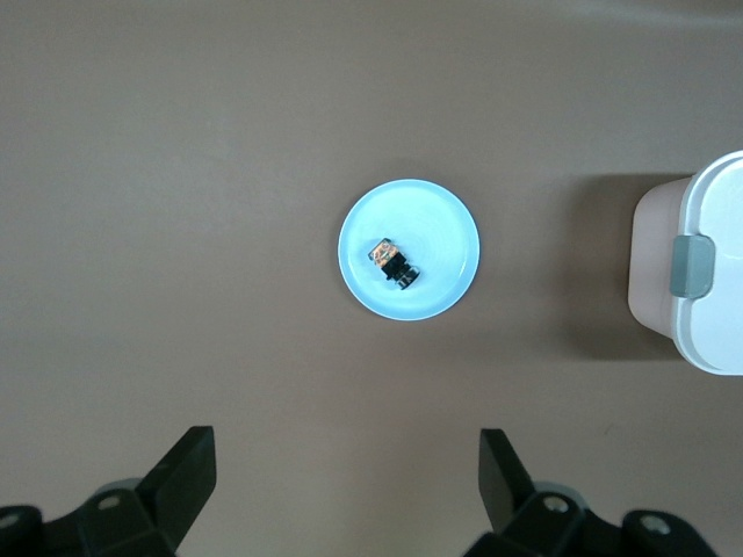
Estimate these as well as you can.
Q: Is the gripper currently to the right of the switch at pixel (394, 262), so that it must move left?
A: nope
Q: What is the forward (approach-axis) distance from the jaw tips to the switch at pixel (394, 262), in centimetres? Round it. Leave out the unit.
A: 42
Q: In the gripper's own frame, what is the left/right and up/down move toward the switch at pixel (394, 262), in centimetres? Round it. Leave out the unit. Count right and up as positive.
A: [3, 5]
